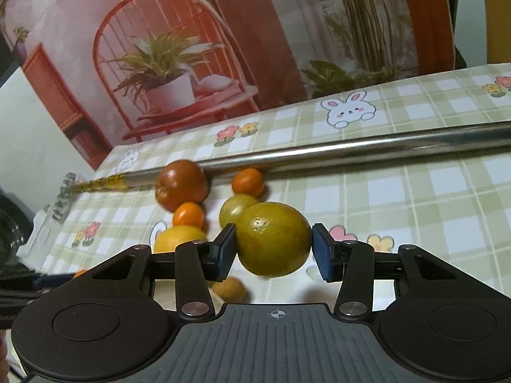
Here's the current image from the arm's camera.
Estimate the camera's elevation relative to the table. About 20.7 cm
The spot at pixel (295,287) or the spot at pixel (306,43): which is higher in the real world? The spot at pixel (306,43)
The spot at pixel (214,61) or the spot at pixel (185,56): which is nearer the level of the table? The spot at pixel (214,61)
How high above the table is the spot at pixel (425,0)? About 8.4 cm
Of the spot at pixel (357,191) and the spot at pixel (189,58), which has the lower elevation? The spot at pixel (357,191)
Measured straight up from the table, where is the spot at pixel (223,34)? About 12.1 cm
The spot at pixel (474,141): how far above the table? About 1.9 cm
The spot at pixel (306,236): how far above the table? About 9.5 cm
